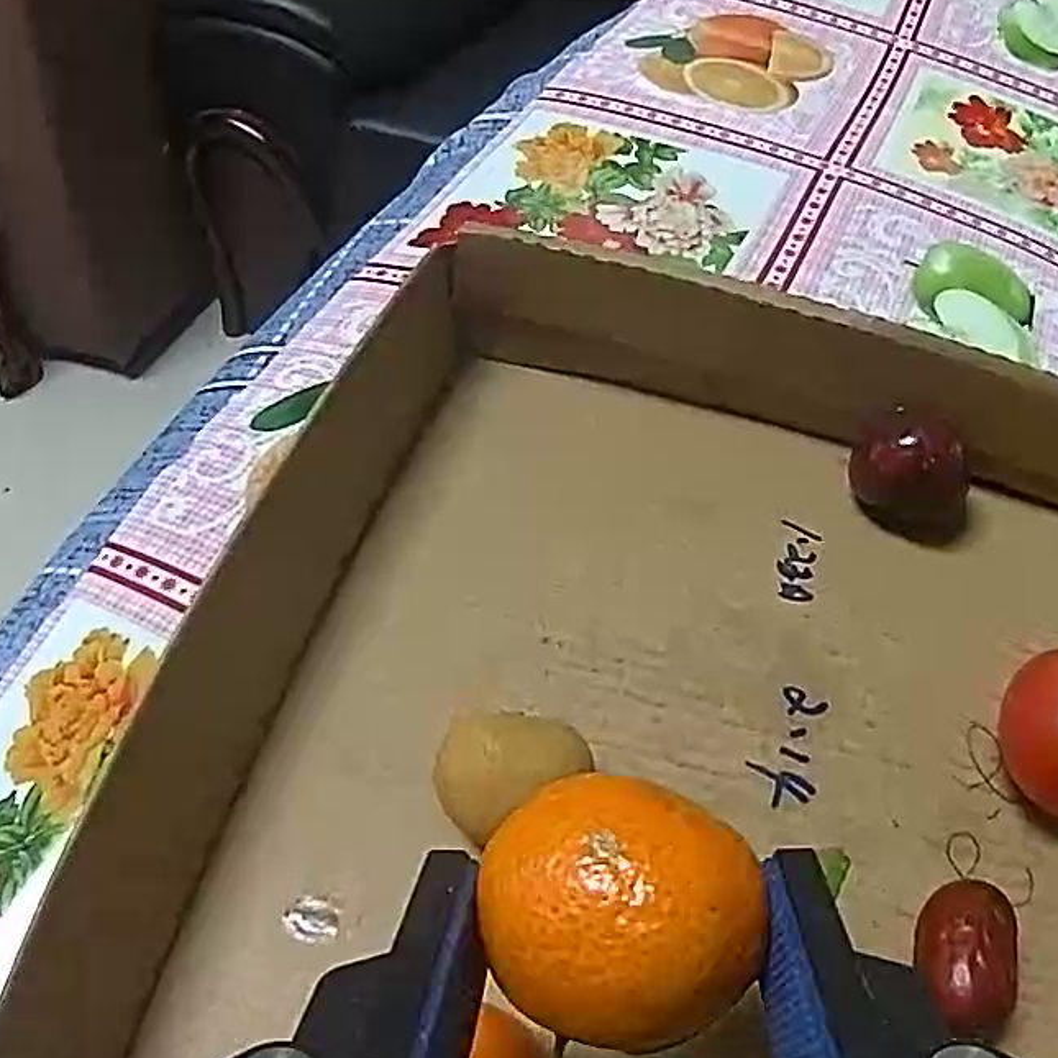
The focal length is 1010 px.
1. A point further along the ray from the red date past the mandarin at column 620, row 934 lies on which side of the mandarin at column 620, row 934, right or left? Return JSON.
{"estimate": "left"}
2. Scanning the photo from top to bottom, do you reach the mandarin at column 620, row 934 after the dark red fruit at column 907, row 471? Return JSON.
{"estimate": "yes"}
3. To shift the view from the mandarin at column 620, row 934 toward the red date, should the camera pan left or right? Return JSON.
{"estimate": "right"}
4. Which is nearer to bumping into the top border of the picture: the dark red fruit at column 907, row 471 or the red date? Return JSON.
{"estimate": "the dark red fruit"}
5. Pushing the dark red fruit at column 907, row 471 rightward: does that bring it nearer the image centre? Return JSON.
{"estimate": "no"}
